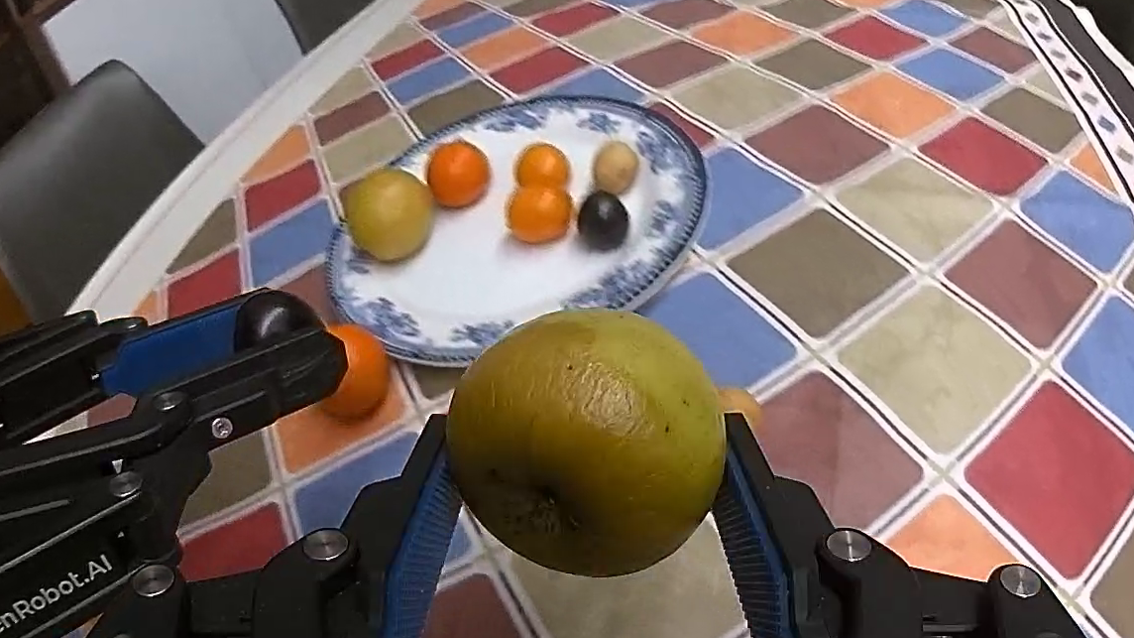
[INFO] the big yellow-green pear at (586, 439) aperture needed: 46 mm.
